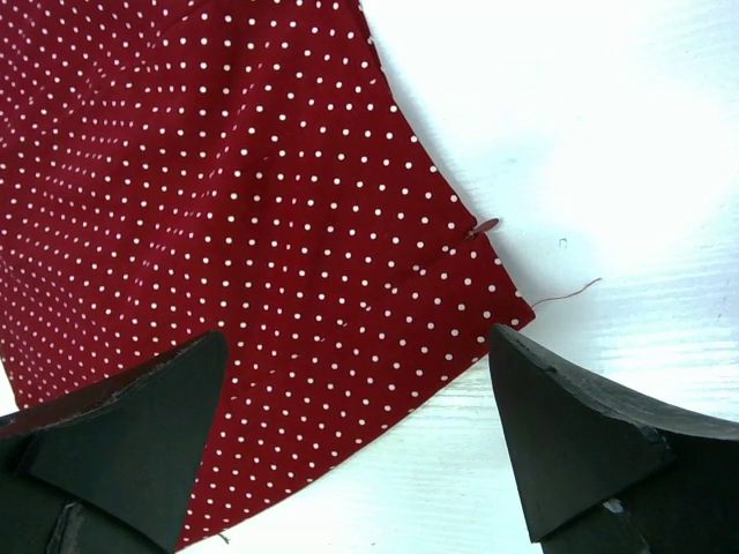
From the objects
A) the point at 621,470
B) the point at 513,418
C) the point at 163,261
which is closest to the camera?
the point at 621,470

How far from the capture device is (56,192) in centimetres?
32.3

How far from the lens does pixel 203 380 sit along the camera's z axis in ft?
0.42

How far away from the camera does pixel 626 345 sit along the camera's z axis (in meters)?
0.20

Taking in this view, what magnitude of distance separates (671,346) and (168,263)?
0.27 m

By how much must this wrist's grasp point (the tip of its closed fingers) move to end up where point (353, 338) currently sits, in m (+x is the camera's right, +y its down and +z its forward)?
(-0.005, 0.013, 0.099)

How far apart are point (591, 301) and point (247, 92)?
8.29 inches

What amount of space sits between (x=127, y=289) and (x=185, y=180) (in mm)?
85

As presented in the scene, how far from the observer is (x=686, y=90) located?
186 mm

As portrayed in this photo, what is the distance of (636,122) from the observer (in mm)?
194

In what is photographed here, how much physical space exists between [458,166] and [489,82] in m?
0.04

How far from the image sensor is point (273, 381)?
27.1 centimetres

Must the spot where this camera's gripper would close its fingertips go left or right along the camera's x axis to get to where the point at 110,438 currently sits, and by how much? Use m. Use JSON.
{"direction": "left", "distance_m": 0.043}

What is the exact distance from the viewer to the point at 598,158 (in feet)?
0.66

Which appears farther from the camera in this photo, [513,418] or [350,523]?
[350,523]

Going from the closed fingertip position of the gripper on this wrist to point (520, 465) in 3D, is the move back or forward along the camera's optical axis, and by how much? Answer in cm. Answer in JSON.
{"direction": "back", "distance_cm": 3.0}

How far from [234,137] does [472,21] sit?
5.38 inches

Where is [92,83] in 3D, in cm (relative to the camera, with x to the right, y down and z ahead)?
(-18.6, -13.1, 30.1)

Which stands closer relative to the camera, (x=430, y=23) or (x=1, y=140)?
(x=430, y=23)

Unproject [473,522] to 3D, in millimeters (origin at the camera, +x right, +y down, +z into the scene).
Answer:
(54, 128, 240)

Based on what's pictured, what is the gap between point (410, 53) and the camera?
226 mm

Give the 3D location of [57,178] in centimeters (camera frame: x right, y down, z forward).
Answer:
(-22.4, -7.3, 32.1)

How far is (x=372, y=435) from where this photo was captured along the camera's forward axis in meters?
0.25

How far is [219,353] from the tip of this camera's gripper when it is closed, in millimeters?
43

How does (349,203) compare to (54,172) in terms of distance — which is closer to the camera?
(349,203)

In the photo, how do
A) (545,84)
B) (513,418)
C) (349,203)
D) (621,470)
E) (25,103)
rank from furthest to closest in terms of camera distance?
(25,103), (349,203), (545,84), (513,418), (621,470)

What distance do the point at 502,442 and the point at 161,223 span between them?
24.1 centimetres
